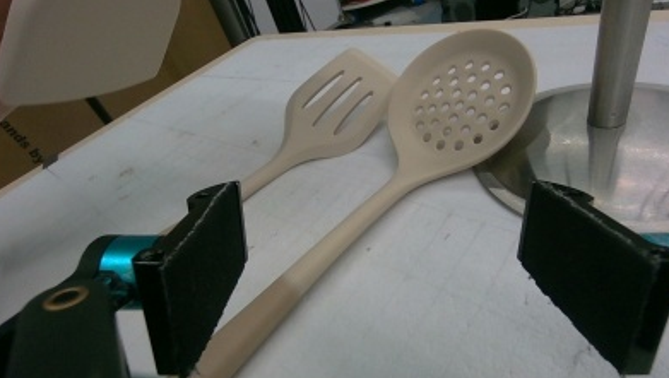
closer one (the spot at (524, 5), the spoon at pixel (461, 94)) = the spoon at pixel (461, 94)
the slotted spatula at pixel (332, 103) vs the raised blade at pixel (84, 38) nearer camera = the raised blade
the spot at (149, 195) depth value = 35 centimeters
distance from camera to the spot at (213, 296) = 8 centimeters
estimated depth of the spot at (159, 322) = 7 centimeters
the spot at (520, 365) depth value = 14 centimeters
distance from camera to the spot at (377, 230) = 22 centimeters
